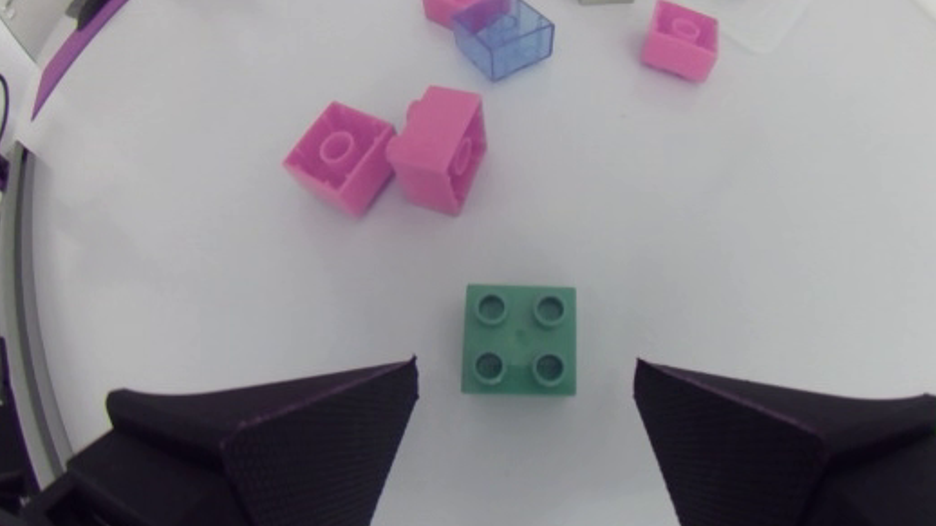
What depth would a depth sensor at the camera report for the green brick? (Unit: centimeters)
=> 11.2 centimetres.
Do you know how wide the green brick is? (Unit: centimeters)
=> 3.1 centimetres.
